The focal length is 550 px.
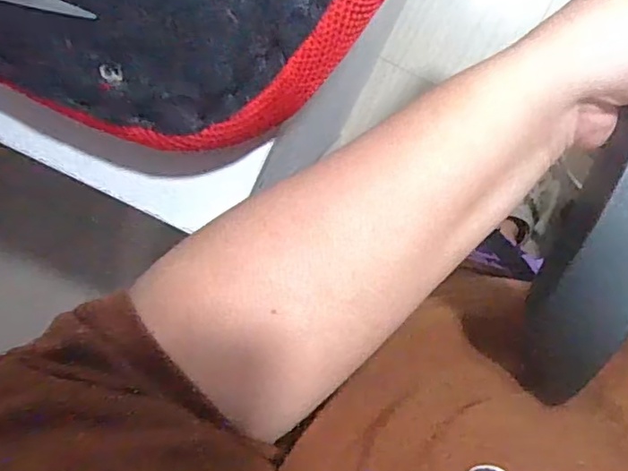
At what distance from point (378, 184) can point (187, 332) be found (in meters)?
0.087

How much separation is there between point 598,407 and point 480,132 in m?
0.131

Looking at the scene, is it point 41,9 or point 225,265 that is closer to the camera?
point 225,265

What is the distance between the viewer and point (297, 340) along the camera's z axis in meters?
0.208

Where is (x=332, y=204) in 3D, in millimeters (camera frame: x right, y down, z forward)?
(8, -12, 206)

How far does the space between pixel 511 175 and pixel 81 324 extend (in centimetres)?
17.2

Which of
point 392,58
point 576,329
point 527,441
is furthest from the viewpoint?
point 392,58

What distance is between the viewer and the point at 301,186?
218 millimetres

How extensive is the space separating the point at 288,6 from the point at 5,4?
160 mm

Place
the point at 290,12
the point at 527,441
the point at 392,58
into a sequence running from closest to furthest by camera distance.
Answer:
the point at 527,441
the point at 290,12
the point at 392,58

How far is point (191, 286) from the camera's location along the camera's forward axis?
0.212 metres

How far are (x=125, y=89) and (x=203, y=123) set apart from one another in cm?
5.1

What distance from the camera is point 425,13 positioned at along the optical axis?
1.072 m

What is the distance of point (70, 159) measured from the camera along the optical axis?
418mm

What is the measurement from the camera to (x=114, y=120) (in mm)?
350

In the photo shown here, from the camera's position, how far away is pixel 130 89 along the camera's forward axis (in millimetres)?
341

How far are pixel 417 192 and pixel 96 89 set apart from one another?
0.760ft

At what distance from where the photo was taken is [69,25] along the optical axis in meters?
0.331

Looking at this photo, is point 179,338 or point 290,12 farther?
point 290,12

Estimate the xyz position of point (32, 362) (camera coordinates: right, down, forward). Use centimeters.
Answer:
(-9.7, 4.3, 21.4)

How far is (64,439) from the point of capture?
0.188m

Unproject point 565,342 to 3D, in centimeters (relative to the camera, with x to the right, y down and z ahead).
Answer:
(10.4, 4.4, 22.1)

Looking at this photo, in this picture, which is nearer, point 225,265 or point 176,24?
point 225,265
